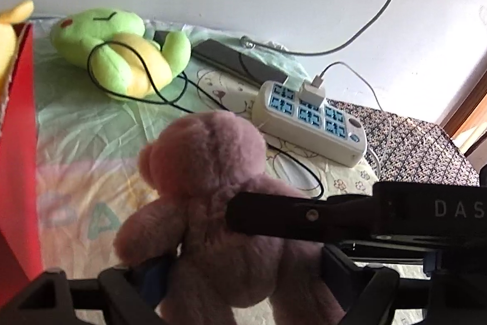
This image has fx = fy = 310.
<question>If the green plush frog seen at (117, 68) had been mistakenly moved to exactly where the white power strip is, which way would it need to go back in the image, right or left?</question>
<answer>Left</answer>
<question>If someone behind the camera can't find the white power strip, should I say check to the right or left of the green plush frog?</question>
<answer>Right</answer>
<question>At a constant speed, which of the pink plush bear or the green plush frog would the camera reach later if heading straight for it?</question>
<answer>The green plush frog</answer>
